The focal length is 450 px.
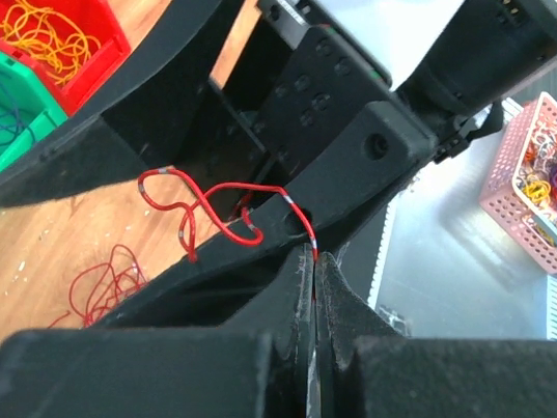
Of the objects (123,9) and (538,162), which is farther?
(538,162)

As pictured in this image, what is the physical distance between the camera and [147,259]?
48.4 centimetres

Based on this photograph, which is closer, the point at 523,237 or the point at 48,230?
the point at 48,230

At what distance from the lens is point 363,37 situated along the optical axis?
151 millimetres

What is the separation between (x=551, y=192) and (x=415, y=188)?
31.7 centimetres

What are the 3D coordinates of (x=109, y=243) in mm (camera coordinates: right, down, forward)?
(-172, 35, 474)

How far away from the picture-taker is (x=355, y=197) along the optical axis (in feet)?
0.43

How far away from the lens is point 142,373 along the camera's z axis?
1.32 inches

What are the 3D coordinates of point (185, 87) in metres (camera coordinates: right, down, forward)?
(-0.036, -0.047, 0.176)

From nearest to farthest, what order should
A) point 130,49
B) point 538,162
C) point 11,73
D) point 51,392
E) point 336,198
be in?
point 51,392
point 336,198
point 11,73
point 130,49
point 538,162

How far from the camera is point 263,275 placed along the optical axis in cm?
15.2

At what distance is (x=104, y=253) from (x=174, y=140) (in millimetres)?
310

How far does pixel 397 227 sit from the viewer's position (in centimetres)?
64.7

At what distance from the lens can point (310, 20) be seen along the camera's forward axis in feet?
0.53

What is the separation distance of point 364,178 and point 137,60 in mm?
93

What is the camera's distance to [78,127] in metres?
0.16

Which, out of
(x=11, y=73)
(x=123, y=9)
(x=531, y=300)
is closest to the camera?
(x=11, y=73)

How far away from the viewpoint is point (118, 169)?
186mm

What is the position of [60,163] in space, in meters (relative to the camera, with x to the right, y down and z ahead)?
(-0.075, -0.016, 0.161)

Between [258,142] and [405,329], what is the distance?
0.48 meters

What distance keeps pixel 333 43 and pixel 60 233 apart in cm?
39.7

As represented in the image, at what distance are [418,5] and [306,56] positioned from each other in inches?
1.60

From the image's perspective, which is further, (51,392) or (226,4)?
(226,4)
